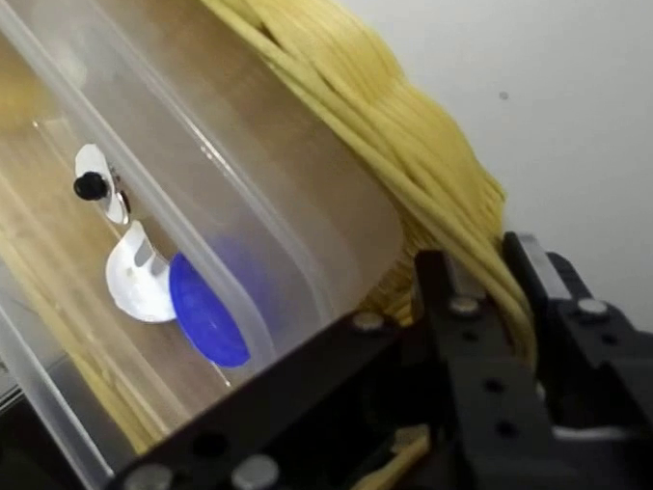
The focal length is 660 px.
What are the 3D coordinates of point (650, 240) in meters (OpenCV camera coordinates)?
(0.113, -0.002, 0.228)

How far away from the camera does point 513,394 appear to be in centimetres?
9.6

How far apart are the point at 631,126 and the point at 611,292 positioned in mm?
64

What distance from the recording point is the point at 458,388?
0.098 m

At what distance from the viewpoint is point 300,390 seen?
0.352 feet

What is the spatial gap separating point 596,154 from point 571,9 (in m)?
0.050

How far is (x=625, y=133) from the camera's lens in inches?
8.48

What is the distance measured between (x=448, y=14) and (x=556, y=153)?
0.202 feet

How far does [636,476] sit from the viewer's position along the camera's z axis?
0.087m

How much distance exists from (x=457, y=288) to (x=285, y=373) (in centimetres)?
4.6

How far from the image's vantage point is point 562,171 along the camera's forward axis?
23.2cm

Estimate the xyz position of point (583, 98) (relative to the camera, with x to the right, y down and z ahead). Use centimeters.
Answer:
(8.6, -4.9, 21.7)

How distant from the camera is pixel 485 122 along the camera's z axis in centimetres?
23.7

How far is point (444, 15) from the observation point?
227 millimetres

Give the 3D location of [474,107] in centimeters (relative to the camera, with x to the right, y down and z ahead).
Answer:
(5.4, -5.0, 23.7)

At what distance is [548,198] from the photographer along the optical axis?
239 millimetres
